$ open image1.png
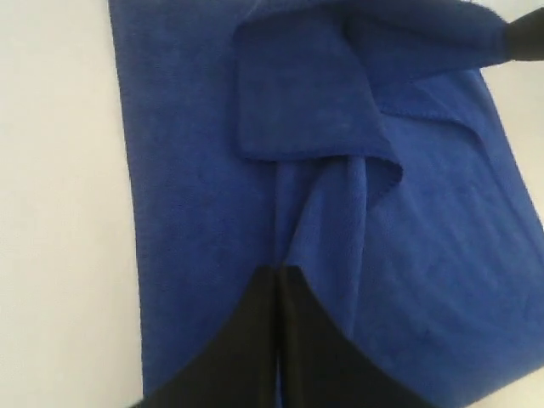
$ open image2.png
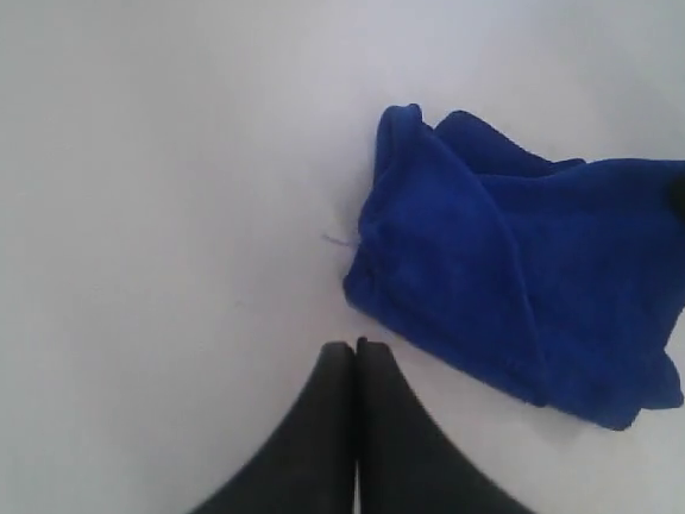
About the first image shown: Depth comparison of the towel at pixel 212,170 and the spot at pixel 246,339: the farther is the towel at pixel 212,170.
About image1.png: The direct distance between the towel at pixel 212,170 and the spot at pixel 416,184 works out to 14 cm.
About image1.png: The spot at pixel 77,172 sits 23 cm from the camera.
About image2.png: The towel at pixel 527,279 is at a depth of 33 cm.
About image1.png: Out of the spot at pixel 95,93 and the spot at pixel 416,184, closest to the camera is the spot at pixel 95,93.
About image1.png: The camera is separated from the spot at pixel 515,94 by 39 cm.
